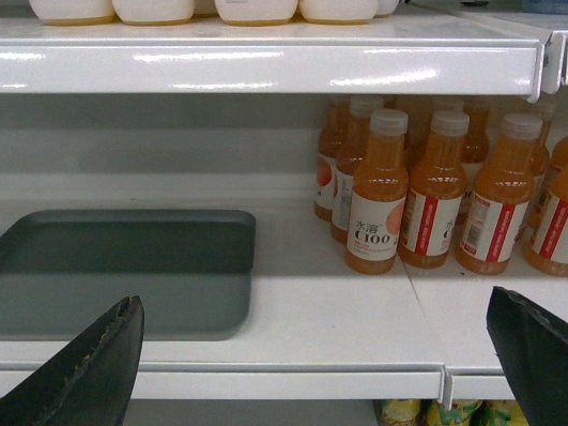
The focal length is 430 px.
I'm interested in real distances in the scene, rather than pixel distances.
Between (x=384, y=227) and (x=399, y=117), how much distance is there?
0.420 ft

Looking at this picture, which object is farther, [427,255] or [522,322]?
[427,255]

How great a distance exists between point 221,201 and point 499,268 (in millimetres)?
399

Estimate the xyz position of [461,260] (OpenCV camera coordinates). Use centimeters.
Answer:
(22.5, 6.0, 54.6)

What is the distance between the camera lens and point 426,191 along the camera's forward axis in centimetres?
49.2

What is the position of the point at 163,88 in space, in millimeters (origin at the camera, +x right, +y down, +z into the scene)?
(-75, -78, 264)

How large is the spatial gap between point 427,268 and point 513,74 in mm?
312

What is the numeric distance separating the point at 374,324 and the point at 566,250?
25.9 centimetres

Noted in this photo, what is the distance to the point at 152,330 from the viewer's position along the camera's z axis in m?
0.432

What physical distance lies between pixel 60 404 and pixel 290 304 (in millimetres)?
420

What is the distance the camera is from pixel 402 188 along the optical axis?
1.618 ft

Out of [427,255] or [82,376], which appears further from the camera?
[427,255]

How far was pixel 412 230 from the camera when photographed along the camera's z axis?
20.63 inches

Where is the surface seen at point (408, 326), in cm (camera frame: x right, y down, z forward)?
(13.0, 12.0, 45.3)

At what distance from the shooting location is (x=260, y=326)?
1.463 ft

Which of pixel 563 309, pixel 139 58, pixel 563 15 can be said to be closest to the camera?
pixel 139 58

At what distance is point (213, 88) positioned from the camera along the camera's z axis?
0.264 meters

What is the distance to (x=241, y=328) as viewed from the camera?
1.451ft

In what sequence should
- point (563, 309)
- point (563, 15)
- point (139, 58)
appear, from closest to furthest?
point (139, 58), point (563, 15), point (563, 309)

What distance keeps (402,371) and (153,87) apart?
1.103 ft

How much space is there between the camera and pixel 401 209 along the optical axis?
19.93 inches

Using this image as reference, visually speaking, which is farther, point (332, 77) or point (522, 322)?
point (332, 77)

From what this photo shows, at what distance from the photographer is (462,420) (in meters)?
0.597
